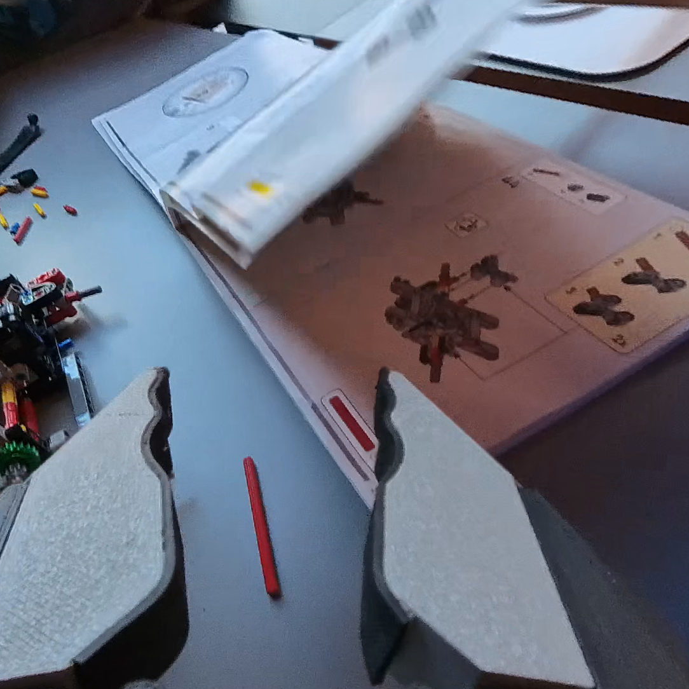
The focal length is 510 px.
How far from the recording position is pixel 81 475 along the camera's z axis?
0.085 m

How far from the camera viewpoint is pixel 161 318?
0.306m

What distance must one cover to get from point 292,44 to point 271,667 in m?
0.521

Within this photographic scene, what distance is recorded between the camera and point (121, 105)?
21.30 inches

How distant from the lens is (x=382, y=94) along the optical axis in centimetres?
25.2

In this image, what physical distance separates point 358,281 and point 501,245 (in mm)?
72

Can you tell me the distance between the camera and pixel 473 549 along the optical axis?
0.079 metres

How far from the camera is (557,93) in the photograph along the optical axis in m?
0.370

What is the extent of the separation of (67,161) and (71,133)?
0.058m

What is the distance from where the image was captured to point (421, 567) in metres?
0.074

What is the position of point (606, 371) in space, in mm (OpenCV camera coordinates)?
(101, 13, 220)

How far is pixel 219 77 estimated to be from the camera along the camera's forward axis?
508 millimetres

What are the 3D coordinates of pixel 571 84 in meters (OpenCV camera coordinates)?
(0.136, -0.157, 0.372)

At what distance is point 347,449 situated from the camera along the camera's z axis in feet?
0.711

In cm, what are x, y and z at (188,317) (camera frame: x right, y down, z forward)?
(-9.5, -1.5, 30.1)
